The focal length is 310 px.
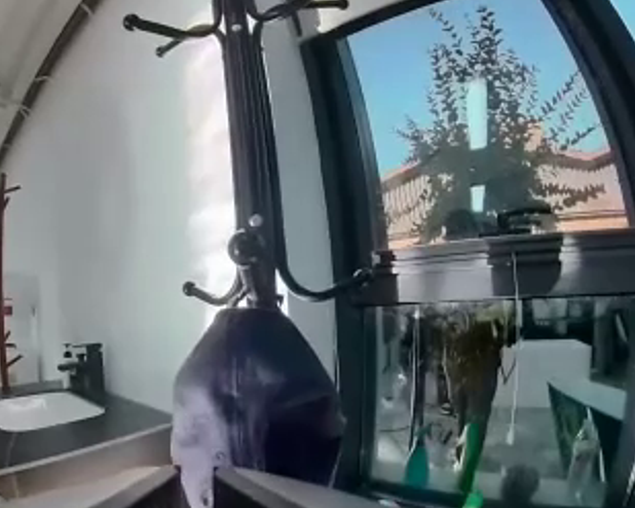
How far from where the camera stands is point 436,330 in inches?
32.47

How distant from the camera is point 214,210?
0.668 metres

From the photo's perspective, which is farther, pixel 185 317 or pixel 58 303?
pixel 58 303

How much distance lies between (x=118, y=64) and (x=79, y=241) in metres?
0.738

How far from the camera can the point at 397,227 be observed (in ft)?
2.594

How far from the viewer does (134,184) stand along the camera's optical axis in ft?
2.718

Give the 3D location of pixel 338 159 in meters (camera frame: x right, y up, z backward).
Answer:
(0.057, 0.237, -0.827)

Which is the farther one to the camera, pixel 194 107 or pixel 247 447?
pixel 194 107

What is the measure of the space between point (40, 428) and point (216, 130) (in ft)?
2.690

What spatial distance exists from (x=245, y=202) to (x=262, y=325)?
0.149 meters

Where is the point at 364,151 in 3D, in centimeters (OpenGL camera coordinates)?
(12.6, 25.8, -83.6)

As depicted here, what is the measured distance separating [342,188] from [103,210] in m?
0.770

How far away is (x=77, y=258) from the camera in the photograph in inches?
37.93

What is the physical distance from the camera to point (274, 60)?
29.09 inches

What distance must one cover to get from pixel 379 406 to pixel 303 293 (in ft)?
2.406

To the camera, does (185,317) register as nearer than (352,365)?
Yes

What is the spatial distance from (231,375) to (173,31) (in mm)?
387

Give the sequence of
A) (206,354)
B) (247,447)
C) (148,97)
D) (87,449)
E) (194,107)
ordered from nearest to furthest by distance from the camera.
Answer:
(247,447)
(206,354)
(87,449)
(194,107)
(148,97)

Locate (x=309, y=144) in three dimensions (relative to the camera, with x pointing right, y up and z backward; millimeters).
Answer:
(-11, 263, -780)

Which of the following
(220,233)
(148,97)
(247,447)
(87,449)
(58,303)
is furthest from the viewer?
(58,303)

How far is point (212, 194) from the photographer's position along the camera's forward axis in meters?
0.679

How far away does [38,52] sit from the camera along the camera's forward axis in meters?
1.320

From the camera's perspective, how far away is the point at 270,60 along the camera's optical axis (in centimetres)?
72.4
